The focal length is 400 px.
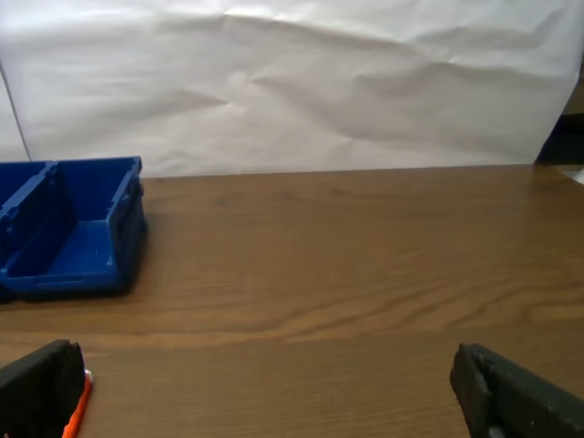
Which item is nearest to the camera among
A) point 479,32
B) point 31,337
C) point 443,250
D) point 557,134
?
point 31,337

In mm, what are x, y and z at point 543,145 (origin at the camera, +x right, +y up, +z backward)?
(407, 119, -666)

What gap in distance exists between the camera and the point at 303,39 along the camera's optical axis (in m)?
0.517

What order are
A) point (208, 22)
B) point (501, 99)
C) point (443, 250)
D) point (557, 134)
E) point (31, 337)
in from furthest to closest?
1. point (557, 134)
2. point (501, 99)
3. point (208, 22)
4. point (443, 250)
5. point (31, 337)

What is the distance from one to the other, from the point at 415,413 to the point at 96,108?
0.508m

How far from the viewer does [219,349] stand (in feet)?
1.024

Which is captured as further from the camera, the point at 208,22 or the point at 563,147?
the point at 563,147

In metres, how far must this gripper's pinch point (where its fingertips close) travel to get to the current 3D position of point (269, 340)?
0.235

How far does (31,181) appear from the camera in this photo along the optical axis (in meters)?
0.379

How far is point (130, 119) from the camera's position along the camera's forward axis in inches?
20.99

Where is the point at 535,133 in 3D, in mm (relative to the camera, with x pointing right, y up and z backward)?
(386, 136, -651)

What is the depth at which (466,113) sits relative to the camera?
0.615 metres

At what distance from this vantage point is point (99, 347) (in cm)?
30.7

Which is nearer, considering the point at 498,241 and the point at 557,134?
the point at 498,241

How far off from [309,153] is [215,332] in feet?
1.137

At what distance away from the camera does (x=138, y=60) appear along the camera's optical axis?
49.7 cm

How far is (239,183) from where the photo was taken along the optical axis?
0.590 meters

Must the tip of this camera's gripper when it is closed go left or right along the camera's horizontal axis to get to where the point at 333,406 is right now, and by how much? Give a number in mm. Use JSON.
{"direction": "right", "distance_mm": 33}

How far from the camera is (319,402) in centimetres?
27.5

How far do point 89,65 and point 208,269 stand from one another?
313 millimetres

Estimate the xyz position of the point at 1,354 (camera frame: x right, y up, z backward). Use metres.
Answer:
(-0.227, -0.106, -0.297)

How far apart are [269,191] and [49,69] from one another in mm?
324

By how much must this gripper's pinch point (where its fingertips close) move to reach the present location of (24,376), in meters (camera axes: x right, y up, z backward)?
(-0.047, 0.001, 0.026)

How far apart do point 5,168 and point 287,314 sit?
0.355m

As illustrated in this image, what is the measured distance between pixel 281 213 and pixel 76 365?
426 mm

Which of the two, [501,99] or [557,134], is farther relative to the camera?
[557,134]

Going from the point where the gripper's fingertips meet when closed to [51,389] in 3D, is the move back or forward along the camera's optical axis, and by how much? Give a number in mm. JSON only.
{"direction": "back", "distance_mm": 19}
